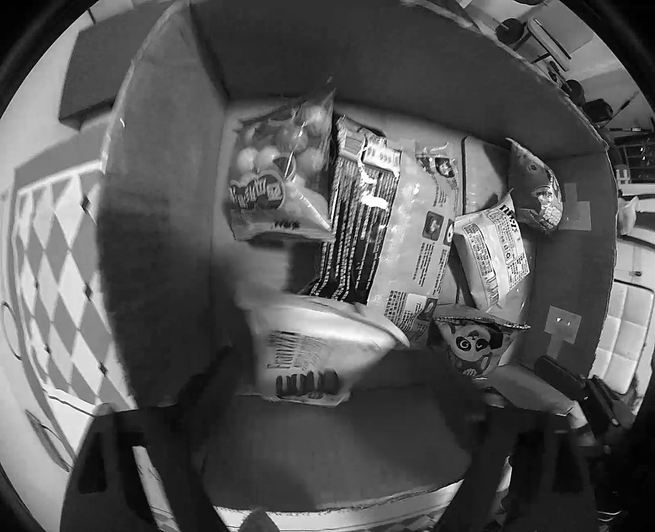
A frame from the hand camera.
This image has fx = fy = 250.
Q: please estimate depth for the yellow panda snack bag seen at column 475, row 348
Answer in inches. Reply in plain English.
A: The estimated depth of the yellow panda snack bag seen at column 475, row 348 from the camera is 6.2 in.
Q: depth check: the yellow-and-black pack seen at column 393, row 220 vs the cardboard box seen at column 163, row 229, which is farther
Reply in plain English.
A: Looking at the yellow-and-black pack seen at column 393, row 220 and the cardboard box seen at column 163, row 229, the one further back is the yellow-and-black pack.
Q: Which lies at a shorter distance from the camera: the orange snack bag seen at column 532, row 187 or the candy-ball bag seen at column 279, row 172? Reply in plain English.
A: Weighing the orange snack bag seen at column 532, row 187 against the candy-ball bag seen at column 279, row 172 for camera distance, the nearer is the candy-ball bag.
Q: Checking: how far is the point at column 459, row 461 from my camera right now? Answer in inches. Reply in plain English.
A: The estimated depth of the point at column 459, row 461 from the camera is 4.4 in.
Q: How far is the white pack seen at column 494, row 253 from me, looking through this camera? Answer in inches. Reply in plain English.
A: The distance between the lens and the white pack seen at column 494, row 253 is 6.9 in.
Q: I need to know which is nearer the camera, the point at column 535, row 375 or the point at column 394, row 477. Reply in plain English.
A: Measured from the camera, the closer of the point at column 535, row 375 and the point at column 394, row 477 is the point at column 394, row 477.
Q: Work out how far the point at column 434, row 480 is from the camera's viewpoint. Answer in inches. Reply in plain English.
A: The distance between the lens and the point at column 434, row 480 is 3.9 in.
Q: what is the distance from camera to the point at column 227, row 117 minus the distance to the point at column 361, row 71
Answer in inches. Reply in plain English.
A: With the point at column 361, row 71 set to zero depth, the point at column 227, row 117 sits at 1.0 in.
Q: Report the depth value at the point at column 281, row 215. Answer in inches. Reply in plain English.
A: Relative to the camera, the point at column 281, row 215 sits at a depth of 5.2 in.
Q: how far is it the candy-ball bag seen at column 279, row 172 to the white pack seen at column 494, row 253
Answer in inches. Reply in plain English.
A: The distance from the candy-ball bag seen at column 279, row 172 to the white pack seen at column 494, row 253 is 7.0 in.
